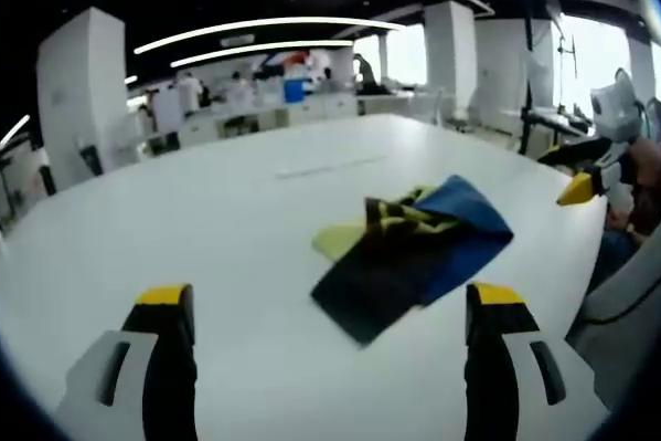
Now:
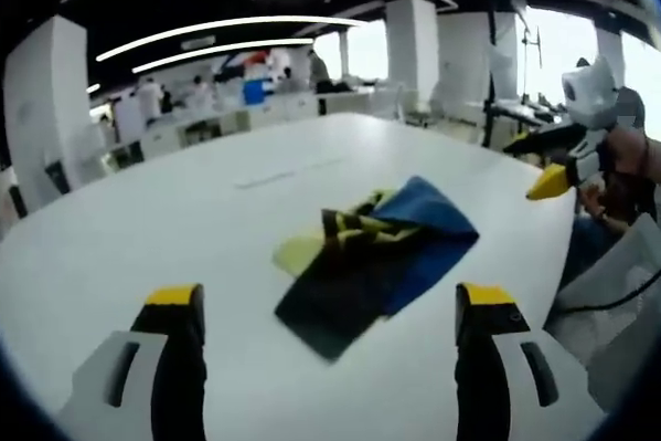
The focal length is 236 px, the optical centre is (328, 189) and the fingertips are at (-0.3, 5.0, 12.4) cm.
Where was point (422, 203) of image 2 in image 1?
[461, 199]
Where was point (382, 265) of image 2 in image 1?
[420, 255]
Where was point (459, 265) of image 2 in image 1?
[493, 263]
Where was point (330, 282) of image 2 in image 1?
[368, 269]
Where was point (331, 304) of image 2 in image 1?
[368, 289]
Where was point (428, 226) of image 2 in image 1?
[466, 221]
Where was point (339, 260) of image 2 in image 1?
[380, 246]
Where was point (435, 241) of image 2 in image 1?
[471, 237]
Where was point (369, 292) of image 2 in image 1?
[405, 281]
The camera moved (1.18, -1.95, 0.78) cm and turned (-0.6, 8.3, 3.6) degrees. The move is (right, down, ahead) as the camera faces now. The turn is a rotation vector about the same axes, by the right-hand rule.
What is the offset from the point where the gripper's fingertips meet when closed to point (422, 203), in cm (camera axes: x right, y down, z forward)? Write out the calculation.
Same point in image 1: (461, 199)
Lens distortion: significant, but it mostly cancels in the depth
With the camera's turn undone = (461, 199) rotated by (0.6, -8.3, -3.6) degrees = (419, 189)
Shift in y = 189 - 203 = -14 px
Pixels from centre = 189 - 189 = 0 px
Depth = (focal length * move down - pixels from centre * move ahead) / shift = (236 * (-1.95) - 0 * 0.78) / (-14) = (-460.2 - 0) / (-14) = -460.2 / (-14) = 32.9 cm
Right of the camera: about 13.9 cm
Down from the camera: about 2.2 cm
From the fingertips = (right, down, depth) - fingertips = (13.9, 2.2, 32.9) - (-0.3, 5.0, 12.4) = (14.2, -2.8, 20.5) cm
Between the fingers? no
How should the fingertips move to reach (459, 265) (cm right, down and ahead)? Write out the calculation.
Same point in image 1: (493, 263)
Lens distortion: significant, but it mostly cancels in the depth
With the camera's turn undone = (493, 263) rotated by (0.6, -8.3, -3.6) degrees = (450, 246)
Shift in y = 246 - 265 = -19 px
Pixels from centre = 246 - 189 = 57 px
Depth = (focal length * move down - pixels from centre * move ahead) / shift = (236 * (-1.95) - 57 * 0.78) / (-19) = (-460.2 - 44.46) / (-19) = -504.66 / (-19) = 26.6 cm
Right of the camera: about 17.5 cm
Down from the camera: about 10.1 cm
From the fingertips = (right, down, depth) - fingertips = (17.5, 10.1, 26.6) - (-0.3, 5.0, 12.4) = (17.8, 5.1, 14.2) cm
Between the fingers? no
